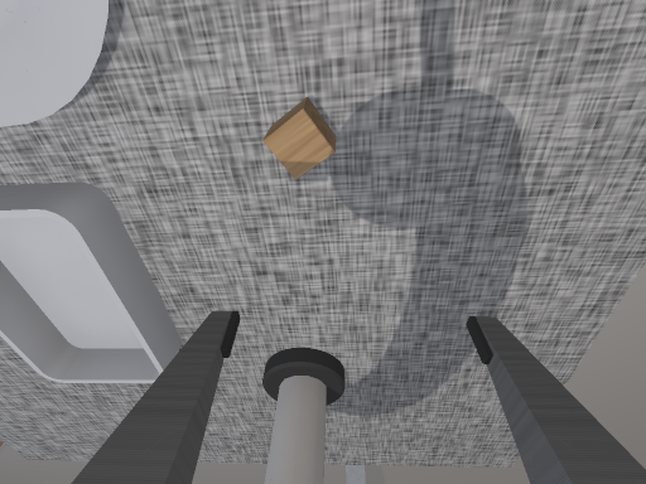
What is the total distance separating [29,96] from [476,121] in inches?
10.50

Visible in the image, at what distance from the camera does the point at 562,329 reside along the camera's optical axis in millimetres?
308

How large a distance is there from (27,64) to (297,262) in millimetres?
207

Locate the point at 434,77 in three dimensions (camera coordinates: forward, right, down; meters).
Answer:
(0.187, 0.064, -0.095)

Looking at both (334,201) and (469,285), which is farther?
(469,285)

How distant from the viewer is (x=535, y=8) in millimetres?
166

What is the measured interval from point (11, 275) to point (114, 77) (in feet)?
0.730

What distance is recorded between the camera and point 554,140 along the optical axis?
8.07 inches

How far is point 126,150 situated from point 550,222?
0.306m

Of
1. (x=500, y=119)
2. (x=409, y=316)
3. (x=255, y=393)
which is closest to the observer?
(x=500, y=119)

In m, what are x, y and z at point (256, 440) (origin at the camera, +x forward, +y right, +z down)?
(0.476, -0.097, 0.291)

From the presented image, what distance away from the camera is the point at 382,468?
6.639 feet

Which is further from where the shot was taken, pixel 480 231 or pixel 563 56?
pixel 480 231

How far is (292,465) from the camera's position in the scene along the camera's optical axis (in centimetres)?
26.9

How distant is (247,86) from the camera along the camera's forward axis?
0.636 ft

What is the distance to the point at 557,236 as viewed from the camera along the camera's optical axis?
247 millimetres

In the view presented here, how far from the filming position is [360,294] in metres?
0.292
